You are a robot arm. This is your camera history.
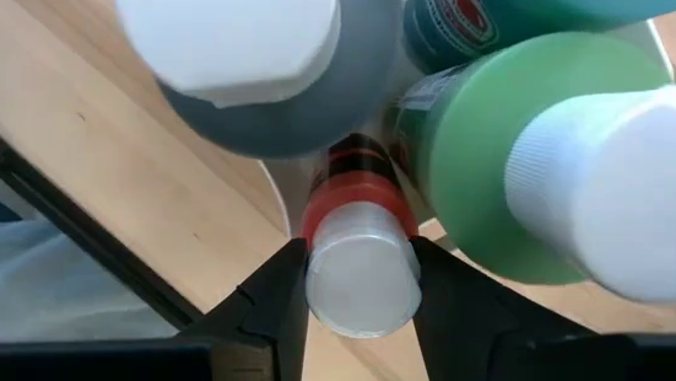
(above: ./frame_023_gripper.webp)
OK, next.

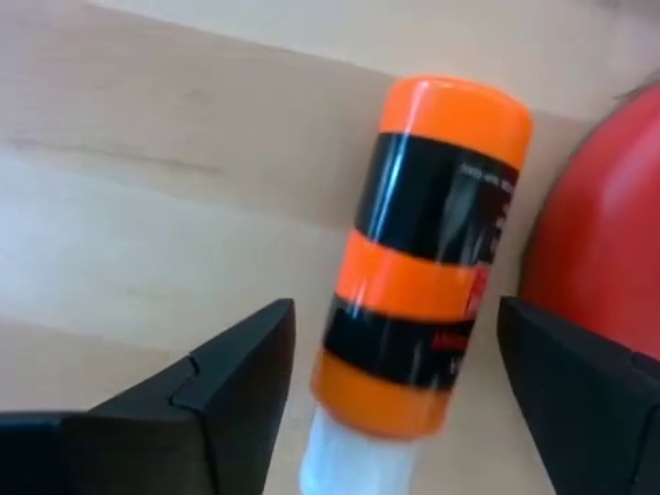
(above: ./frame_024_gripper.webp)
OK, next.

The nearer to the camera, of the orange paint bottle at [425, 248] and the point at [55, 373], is the orange paint bottle at [425, 248].
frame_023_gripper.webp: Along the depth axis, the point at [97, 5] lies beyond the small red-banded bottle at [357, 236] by 119 millimetres.
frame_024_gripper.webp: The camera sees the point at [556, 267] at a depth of 106 millimetres.
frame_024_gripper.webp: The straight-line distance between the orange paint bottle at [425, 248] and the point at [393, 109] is 30 millimetres.
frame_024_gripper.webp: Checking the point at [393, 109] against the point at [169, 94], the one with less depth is the point at [393, 109].
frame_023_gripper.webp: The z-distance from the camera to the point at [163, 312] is 238 millimetres.
